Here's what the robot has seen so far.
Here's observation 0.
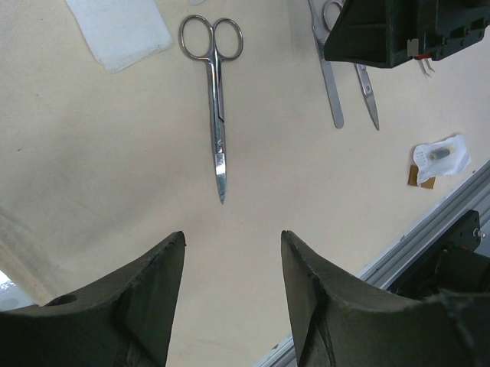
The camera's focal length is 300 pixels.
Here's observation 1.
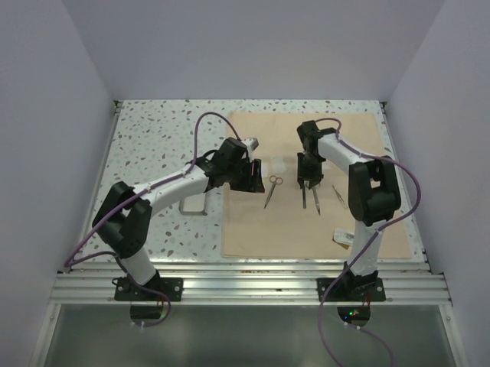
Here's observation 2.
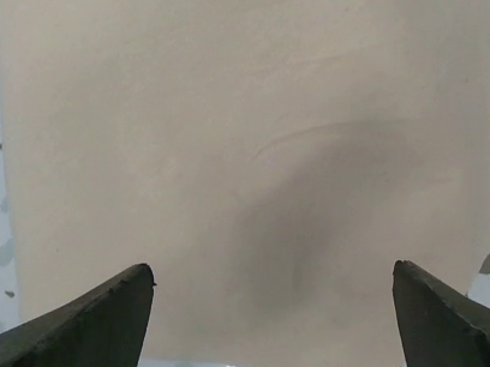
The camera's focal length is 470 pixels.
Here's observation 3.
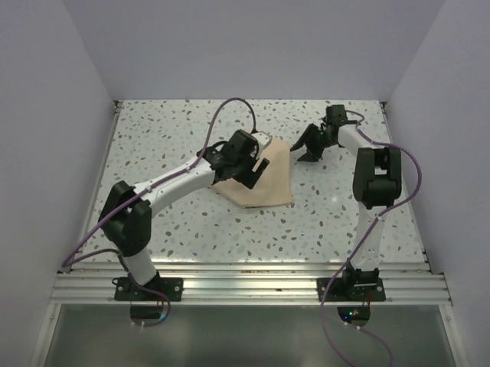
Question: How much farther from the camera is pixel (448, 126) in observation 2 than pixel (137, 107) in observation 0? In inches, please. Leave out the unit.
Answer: 1.7

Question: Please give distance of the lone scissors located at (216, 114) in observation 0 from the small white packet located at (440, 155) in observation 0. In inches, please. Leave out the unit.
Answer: 12.2

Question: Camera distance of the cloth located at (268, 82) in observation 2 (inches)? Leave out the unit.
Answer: 10.0

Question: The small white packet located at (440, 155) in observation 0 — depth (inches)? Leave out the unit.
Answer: 14.8

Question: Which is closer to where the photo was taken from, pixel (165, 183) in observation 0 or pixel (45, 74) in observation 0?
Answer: pixel (45, 74) in observation 0

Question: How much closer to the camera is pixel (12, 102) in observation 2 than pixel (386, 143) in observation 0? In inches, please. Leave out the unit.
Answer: 1.7

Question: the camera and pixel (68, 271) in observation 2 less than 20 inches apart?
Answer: yep

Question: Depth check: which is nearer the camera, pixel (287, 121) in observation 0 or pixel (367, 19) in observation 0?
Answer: pixel (367, 19) in observation 0

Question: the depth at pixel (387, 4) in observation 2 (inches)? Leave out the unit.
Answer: 9.4

